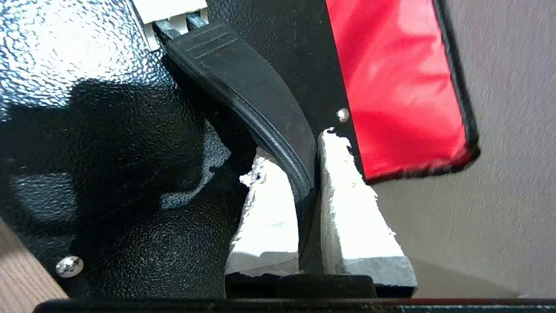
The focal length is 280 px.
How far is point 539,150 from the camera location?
0.230m

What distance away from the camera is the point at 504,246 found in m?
0.283

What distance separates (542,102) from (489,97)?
36 millimetres

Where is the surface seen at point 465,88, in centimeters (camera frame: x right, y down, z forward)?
(17.3, -6.3, 25.7)

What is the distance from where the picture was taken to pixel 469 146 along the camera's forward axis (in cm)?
27.3

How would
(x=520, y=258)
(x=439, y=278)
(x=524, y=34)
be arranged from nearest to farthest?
1. (x=524, y=34)
2. (x=520, y=258)
3. (x=439, y=278)

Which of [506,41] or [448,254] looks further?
[448,254]

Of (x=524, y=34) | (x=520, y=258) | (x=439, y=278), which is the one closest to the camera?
(x=524, y=34)

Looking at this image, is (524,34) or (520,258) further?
(520,258)

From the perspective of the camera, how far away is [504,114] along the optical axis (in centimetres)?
24.1

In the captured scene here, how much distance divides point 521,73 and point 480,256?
0.200m

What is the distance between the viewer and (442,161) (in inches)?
11.82

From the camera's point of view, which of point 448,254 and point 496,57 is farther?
point 448,254

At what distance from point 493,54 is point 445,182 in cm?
13.8

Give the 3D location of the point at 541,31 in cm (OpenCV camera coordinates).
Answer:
(19.2, -9.1, 20.3)

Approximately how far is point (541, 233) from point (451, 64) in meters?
0.174

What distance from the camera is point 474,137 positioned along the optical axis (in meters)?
0.267

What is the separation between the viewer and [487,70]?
23.8 cm

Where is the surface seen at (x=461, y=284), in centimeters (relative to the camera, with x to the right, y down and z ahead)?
(22.6, 15.8, 34.4)

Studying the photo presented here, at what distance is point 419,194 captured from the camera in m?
0.343

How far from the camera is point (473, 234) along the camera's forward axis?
0.306 m

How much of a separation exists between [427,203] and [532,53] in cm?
18.6

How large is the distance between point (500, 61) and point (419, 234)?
0.226 m
